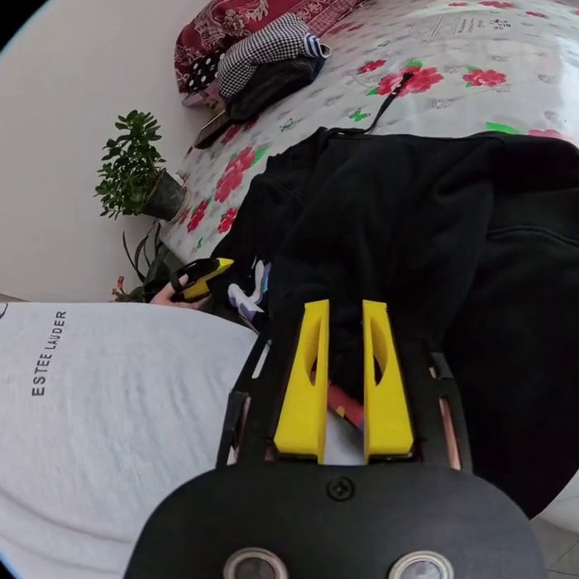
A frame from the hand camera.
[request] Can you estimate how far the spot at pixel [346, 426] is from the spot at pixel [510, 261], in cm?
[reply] approx 24.7 centimetres
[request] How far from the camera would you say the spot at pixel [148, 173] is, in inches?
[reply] 39.3 inches from the camera.
